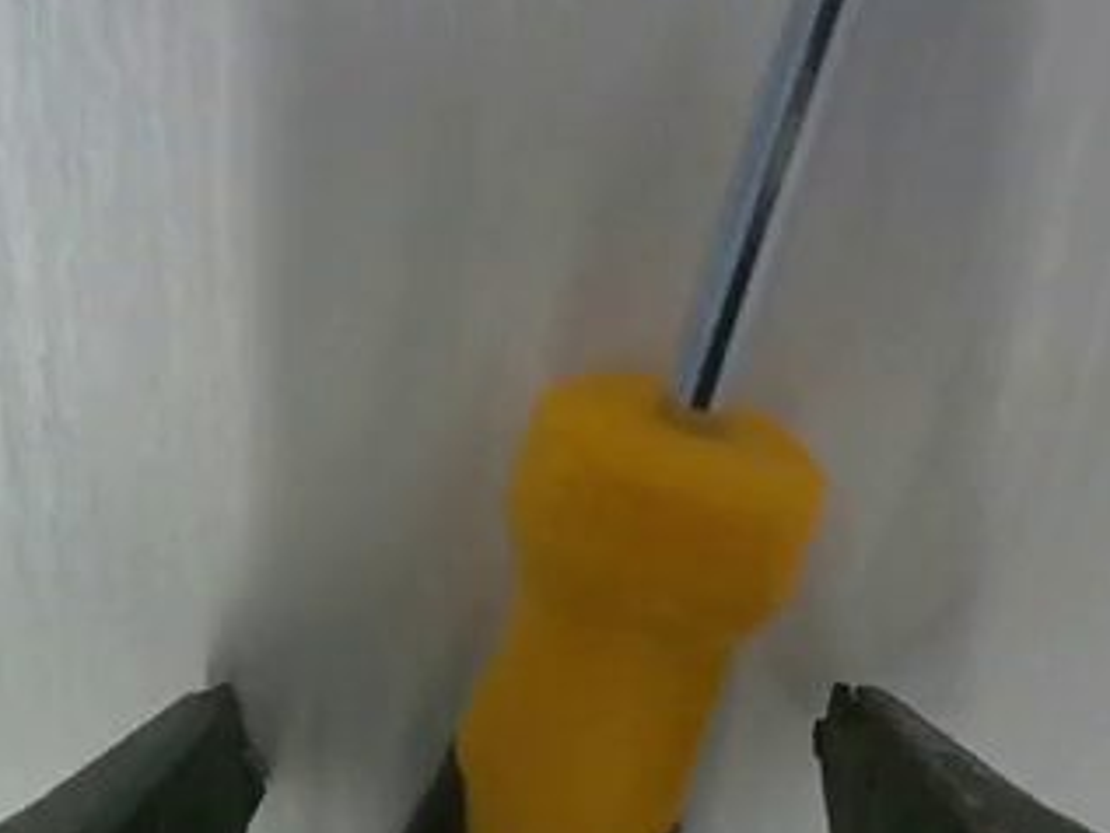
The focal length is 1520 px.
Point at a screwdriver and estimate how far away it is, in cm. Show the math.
Position in the image: (663, 498)
Edge pixels: (511, 481), (800, 576)
Span in the image = √((800 - 511)² + (576 - 481)²) = 304 px
Actual span ≈ 2.7 cm
Depth = focal length × actual span / span in the image = 1520 × 2.7 / 304 = 13.5 cm
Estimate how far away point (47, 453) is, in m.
0.137
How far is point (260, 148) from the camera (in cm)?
12.6
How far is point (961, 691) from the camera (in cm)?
15.6
